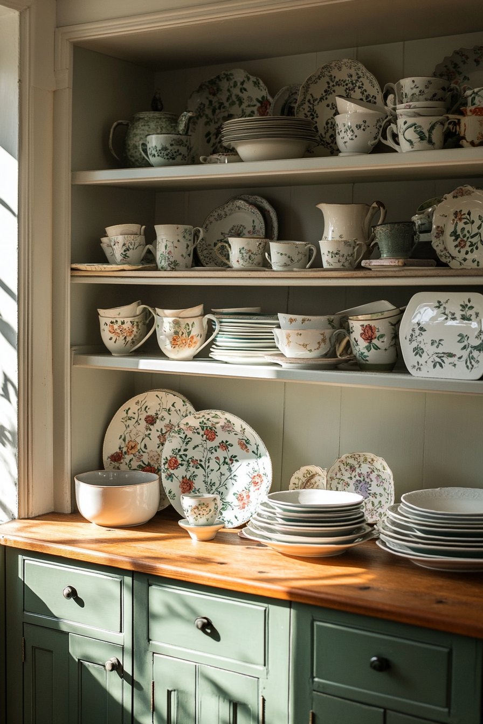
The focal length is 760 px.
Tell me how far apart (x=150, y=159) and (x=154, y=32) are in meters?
0.36

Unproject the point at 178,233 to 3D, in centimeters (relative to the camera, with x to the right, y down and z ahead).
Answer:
(-19, -39, 232)

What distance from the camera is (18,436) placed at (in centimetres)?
233

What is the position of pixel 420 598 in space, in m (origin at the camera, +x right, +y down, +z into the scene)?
(0.41, 0.54, 1.73)

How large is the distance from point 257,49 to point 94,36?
19.5 inches

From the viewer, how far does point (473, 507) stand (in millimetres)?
2014

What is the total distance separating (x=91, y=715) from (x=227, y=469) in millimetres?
799

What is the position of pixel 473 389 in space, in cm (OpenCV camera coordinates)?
(57, 7, 186)

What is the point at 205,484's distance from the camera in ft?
7.86

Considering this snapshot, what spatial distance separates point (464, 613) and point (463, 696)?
178 millimetres

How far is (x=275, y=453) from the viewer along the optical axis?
248cm

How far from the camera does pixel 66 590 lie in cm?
213

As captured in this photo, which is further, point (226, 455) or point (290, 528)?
point (226, 455)

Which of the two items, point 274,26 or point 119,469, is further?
point 119,469

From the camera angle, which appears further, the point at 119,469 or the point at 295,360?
the point at 119,469

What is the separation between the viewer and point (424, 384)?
6.30ft

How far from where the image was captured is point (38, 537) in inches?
86.0

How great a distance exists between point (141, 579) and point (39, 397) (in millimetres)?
690

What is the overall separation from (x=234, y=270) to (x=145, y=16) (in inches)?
30.0

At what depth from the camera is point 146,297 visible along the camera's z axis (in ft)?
8.89

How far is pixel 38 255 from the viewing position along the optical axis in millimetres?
2330
